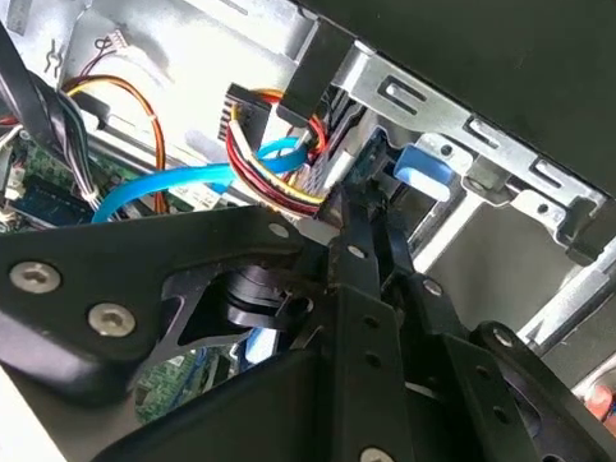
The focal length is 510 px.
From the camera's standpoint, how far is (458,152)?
5.56 inches

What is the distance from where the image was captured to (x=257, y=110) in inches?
6.72

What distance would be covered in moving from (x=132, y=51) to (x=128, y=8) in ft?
0.073

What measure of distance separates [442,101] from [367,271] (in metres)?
0.046

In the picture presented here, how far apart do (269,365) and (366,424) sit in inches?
0.77

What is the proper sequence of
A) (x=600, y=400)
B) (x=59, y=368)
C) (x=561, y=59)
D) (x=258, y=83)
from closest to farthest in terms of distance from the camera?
1. (x=59, y=368)
2. (x=561, y=59)
3. (x=258, y=83)
4. (x=600, y=400)

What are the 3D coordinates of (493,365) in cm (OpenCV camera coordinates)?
(3.6, 2.6, 9.6)

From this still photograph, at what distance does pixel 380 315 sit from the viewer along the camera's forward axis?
9.3 centimetres

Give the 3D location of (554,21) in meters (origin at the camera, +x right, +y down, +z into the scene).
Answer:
(0.054, -0.046, 0.110)

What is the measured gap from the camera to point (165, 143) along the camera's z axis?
0.315 meters

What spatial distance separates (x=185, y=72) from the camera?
293 mm

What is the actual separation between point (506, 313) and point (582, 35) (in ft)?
0.418

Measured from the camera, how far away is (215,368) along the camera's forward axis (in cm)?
34.3

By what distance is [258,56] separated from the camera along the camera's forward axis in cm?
28.7

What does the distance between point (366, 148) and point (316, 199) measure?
22 millimetres

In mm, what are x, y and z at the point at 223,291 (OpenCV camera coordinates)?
(-18, 13, 108)

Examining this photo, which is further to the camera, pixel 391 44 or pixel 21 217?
pixel 21 217

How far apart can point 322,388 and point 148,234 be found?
0.134ft

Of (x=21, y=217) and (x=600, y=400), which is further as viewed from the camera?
(x=600, y=400)

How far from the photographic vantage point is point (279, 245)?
0.365 feet

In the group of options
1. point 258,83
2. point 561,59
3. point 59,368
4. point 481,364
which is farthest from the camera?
point 258,83

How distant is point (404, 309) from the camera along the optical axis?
122 millimetres
